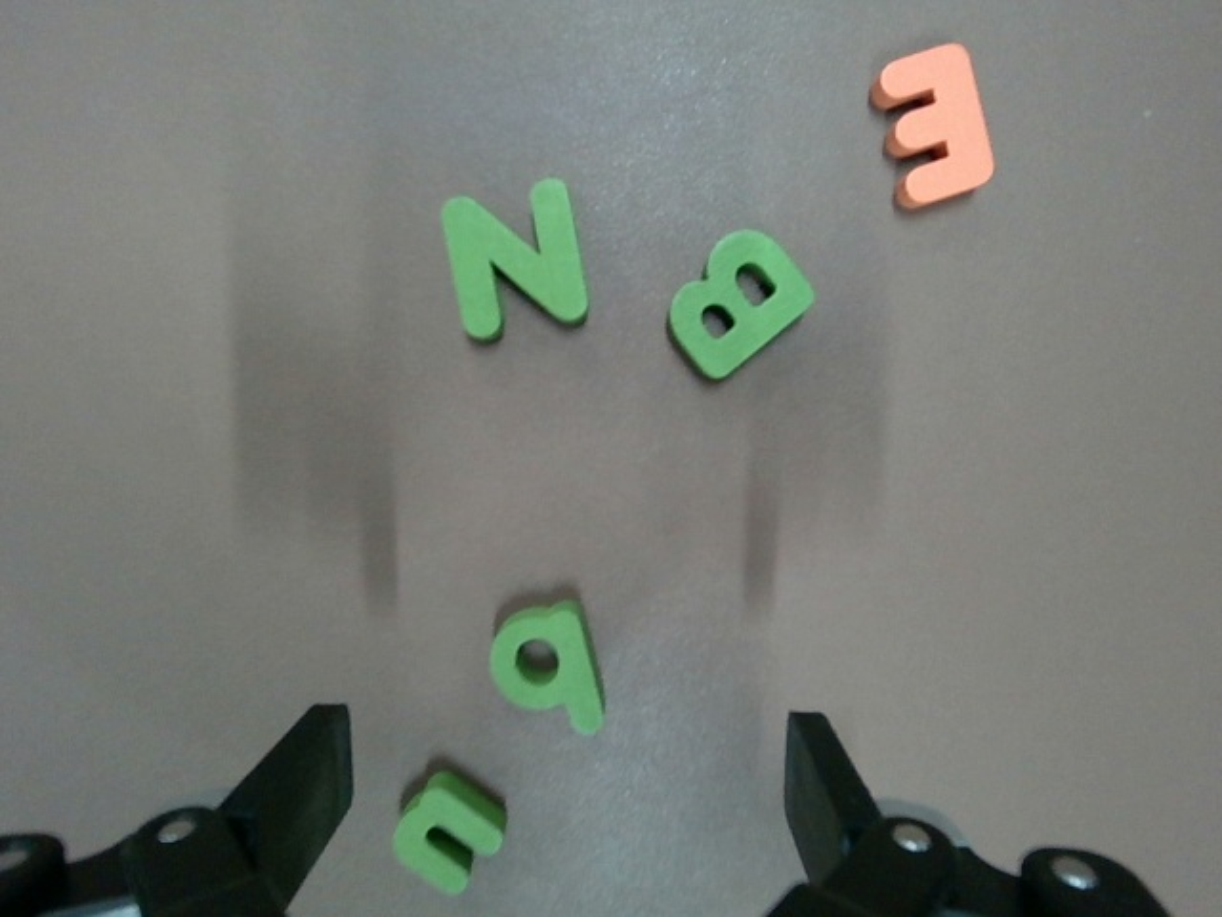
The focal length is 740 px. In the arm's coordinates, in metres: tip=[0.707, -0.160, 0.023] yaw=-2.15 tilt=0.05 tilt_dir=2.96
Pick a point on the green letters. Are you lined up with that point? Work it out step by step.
Green letters: pixel (548, 660)
Going straight down, the gripper lands at: (573, 709)
Gap right in the picture ≈ -0.007 m
Gap up in the picture ≈ 0.010 m
Picture right, in the arm's axes = (cos(yaw), sin(yaw)) = (cos(-2.15), sin(-2.15)) = (-0.547, -0.837)
Picture up, in the arm's axes = (-sin(yaw), cos(yaw)) = (0.837, -0.547)
Move = gap right × picture right + gap up × picture up = -0.007 × (-0.547, -0.837) + 0.010 × (0.837, -0.547) = (0.012, 0.000) m
Target = tip + move = (0.707, -0.160) + (0.012, 0.000) = (0.719, -0.160) m
Length of the move = √(0.012² + 0.000²) = 0.012 m
Lined up (within 0.02 m)? 0.012 < 0.02, so yes
